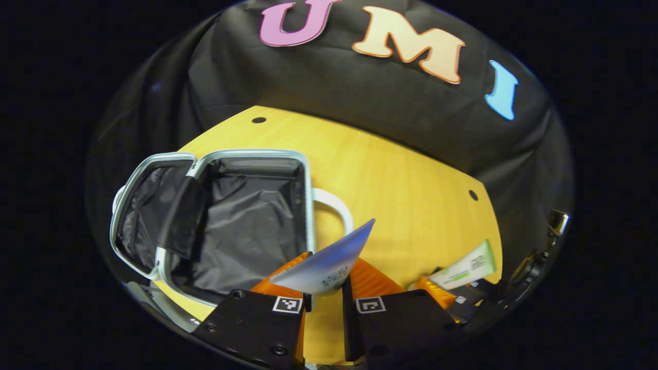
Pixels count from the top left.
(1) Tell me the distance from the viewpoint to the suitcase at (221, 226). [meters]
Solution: Approximately 0.245 m.
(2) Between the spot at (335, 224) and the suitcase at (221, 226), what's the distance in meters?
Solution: Approximately 0.213 m.
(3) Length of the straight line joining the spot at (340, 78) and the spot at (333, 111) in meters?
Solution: Best guess: 0.140 m.
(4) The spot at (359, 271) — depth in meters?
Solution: 0.098 m, roughly.
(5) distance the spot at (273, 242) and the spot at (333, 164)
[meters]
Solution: I get 0.262 m.
